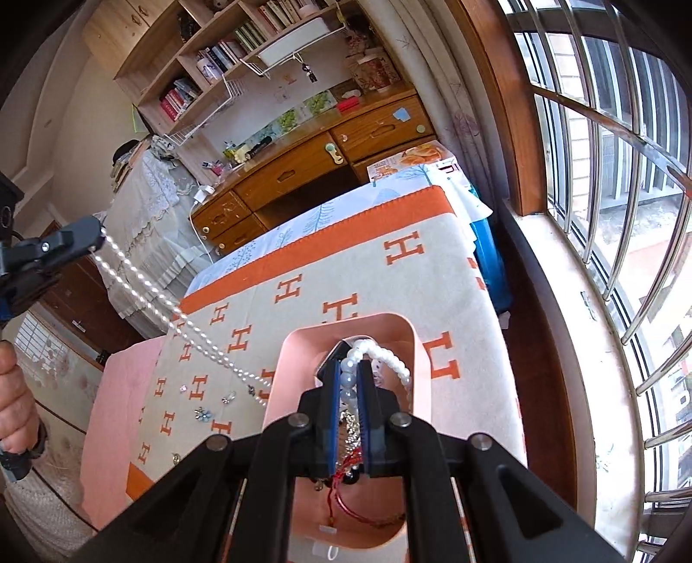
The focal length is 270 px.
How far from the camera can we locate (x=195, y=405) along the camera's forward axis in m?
0.336

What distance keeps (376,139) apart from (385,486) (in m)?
0.955

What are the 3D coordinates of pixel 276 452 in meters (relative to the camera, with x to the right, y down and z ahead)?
(-0.019, 0.042, 0.061)

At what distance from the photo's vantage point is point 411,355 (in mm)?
220

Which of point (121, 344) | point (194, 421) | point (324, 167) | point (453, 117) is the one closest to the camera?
point (194, 421)

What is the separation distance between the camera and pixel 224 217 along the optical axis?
3.673 feet

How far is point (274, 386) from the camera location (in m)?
0.219

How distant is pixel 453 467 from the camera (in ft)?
0.201

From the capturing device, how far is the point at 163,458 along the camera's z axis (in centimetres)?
29.9

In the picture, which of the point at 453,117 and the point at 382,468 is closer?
the point at 382,468

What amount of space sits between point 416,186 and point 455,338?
272mm

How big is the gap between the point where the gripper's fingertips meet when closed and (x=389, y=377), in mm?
100

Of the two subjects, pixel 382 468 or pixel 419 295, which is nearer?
pixel 382 468

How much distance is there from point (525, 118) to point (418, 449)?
0.755m

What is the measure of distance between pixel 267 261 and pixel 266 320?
15.0 centimetres

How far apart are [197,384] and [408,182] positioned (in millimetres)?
479

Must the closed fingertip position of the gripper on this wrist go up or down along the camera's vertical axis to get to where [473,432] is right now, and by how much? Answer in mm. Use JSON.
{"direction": "down", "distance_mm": 60}

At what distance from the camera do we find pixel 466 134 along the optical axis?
2.335ft

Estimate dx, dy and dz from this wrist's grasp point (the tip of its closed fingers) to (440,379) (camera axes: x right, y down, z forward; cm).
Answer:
(7.5, 2.8, 6.8)

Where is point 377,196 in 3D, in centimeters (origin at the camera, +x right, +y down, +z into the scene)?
(5.2, -17.3, 42.2)

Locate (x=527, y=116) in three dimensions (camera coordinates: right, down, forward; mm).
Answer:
(455, -458, 428)

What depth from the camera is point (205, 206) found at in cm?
107.7

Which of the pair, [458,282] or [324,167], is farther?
[324,167]

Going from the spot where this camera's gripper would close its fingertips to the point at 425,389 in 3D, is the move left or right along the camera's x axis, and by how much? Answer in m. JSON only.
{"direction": "right", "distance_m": 0.057}

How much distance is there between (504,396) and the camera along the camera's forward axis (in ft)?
0.531

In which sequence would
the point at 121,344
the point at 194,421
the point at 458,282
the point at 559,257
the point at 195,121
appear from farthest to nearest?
the point at 121,344
the point at 195,121
the point at 559,257
the point at 194,421
the point at 458,282

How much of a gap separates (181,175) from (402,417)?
1.620 metres
